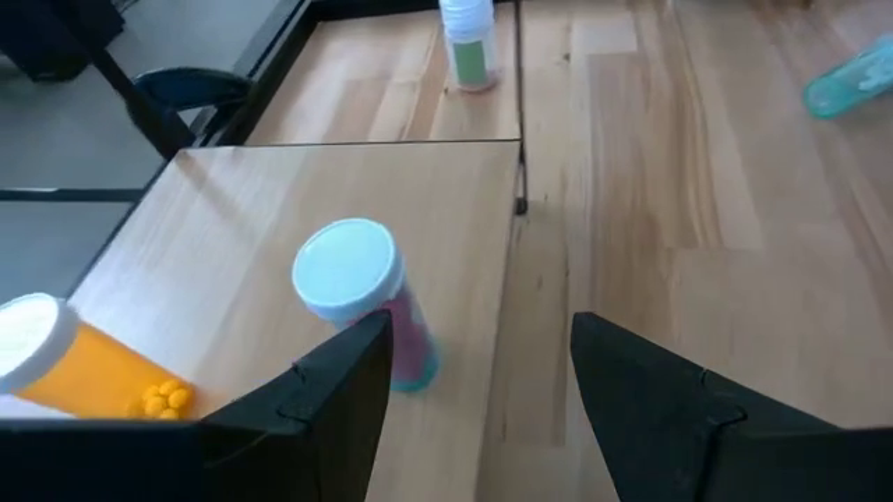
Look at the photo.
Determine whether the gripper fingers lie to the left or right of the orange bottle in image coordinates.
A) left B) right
B)
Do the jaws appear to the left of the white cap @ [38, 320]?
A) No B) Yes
A)
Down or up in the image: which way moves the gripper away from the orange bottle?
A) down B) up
B)
